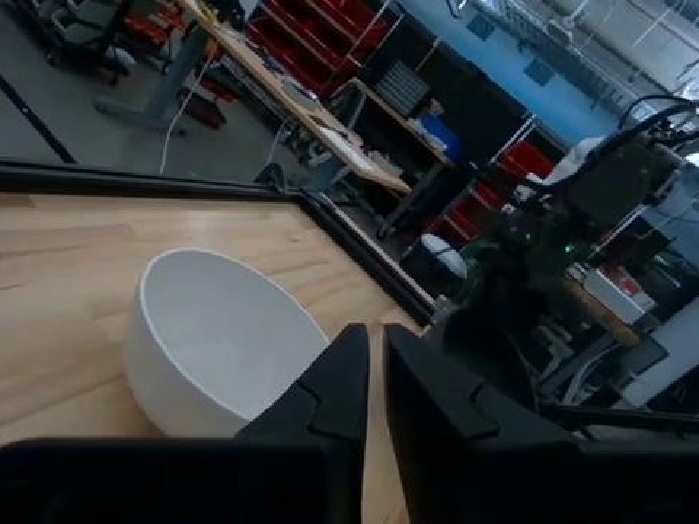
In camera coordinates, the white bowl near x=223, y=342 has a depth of 34.4 cm.
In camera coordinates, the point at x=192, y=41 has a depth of 291.7 cm.
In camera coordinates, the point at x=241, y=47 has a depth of 246.7 cm.
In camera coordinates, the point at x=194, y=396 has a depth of 23.0 cm.
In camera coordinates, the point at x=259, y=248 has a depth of 58.0 cm.
